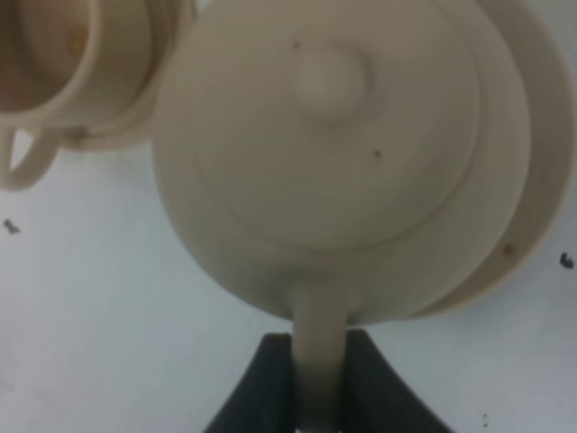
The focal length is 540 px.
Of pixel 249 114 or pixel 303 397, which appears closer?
pixel 303 397

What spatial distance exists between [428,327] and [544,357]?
37 mm

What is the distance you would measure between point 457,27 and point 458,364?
105 mm

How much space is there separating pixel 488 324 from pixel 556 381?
1.09 inches

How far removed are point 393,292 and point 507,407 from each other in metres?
0.074

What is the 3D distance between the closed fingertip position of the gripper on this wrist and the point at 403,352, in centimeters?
6.9

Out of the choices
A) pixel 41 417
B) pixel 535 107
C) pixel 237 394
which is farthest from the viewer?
pixel 41 417

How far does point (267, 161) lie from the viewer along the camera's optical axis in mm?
131

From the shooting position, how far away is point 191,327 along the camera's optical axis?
0.186 meters

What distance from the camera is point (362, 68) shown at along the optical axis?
0.415 feet

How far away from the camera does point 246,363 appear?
0.185m

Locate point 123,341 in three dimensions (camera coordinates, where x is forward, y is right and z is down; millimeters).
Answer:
(190, -57, 42)

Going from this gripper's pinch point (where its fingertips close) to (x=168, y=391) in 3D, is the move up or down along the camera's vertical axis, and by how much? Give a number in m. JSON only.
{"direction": "down", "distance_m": 0.029}

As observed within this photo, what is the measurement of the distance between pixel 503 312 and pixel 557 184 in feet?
0.141

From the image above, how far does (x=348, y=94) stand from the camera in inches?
4.98

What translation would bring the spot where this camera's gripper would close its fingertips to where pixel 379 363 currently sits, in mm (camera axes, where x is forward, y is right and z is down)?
(-21, 12, -5)

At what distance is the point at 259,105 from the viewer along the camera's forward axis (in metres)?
0.131

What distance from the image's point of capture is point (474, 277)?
167 mm

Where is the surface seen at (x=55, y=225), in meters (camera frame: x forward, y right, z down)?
(0.188, -0.080, 0.002)

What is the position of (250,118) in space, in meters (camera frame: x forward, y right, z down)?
(0.131, -0.009, -0.024)

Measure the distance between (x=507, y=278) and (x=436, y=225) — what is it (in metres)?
0.049

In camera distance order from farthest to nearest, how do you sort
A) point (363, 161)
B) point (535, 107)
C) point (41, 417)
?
point (41, 417) > point (535, 107) > point (363, 161)

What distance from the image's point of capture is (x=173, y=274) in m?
0.185

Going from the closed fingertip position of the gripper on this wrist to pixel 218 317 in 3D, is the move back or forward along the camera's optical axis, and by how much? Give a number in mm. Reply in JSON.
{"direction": "forward", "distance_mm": 65}

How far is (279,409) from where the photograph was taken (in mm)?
87

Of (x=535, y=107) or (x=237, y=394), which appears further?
(x=535, y=107)

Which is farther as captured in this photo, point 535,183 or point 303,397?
point 535,183
